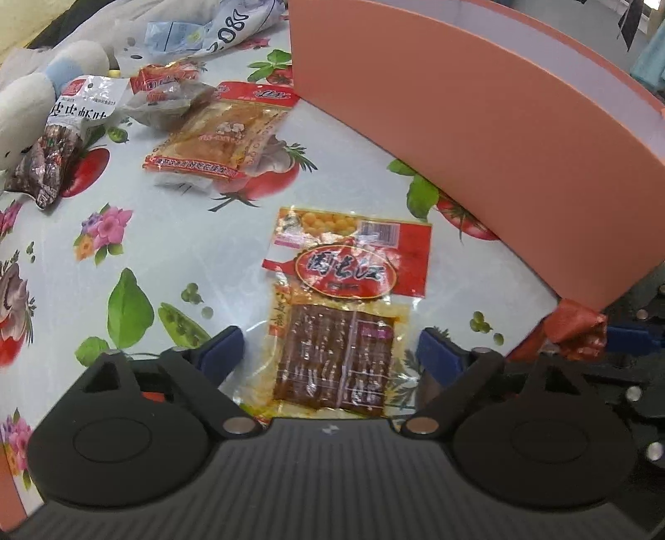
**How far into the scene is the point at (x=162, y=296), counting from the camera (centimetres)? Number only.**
16.5

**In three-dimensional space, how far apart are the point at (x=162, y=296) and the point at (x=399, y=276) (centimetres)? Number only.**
14.1

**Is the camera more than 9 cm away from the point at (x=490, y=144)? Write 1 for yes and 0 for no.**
1

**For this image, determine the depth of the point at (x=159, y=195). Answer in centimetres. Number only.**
20.9

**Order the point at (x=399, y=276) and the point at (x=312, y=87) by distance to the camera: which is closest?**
point at (x=399, y=276)

